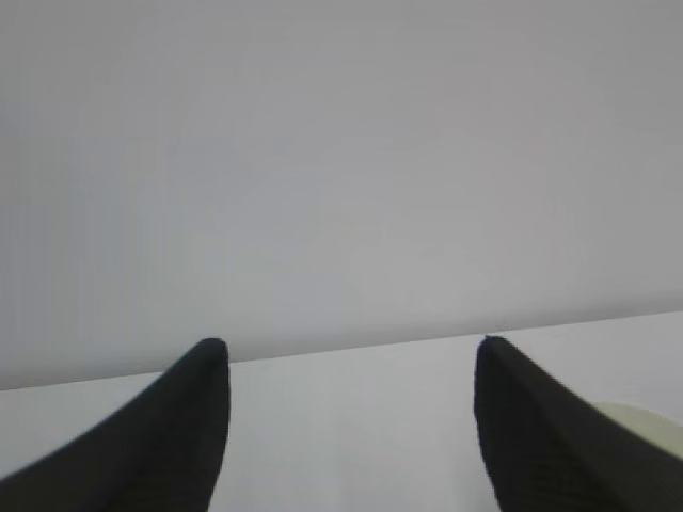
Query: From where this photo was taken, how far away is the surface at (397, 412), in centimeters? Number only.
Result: 40.9
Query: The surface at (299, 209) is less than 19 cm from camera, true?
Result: no
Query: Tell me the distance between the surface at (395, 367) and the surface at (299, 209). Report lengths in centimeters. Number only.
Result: 16.2
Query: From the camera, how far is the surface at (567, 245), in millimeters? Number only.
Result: 465
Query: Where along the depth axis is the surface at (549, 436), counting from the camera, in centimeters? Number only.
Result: 8.4
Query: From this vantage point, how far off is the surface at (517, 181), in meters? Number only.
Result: 0.423
